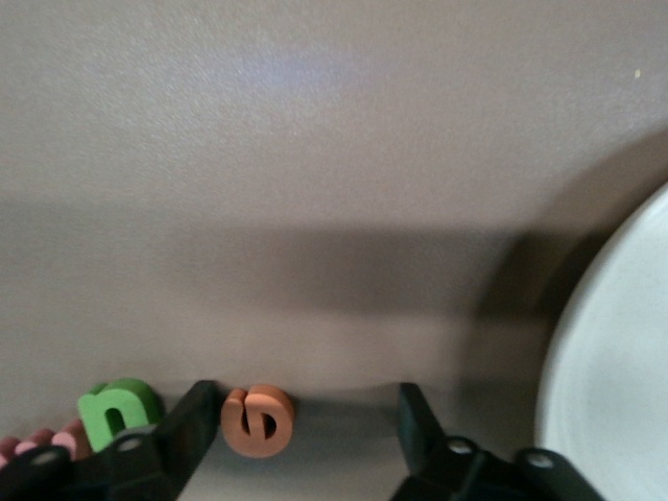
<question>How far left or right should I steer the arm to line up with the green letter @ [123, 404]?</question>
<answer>65 mm to the left, more or less.</answer>
